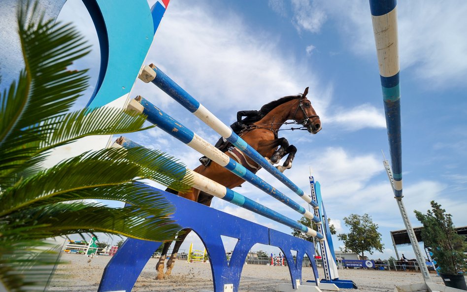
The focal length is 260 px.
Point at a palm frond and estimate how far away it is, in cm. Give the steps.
Position in the image: (97, 220)
Edges: (11, 218), (180, 227)
Size in the image = sqrt((180 - 11)^2 + (227 - 218)^2) = 169 px
Physical size: about 55.8 cm
Depth = focal length * physical size / size in the image = 260 * 55.8 / 169 = 85.8 cm
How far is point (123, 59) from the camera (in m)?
1.170
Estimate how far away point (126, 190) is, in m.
0.906
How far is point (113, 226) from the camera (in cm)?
86.0
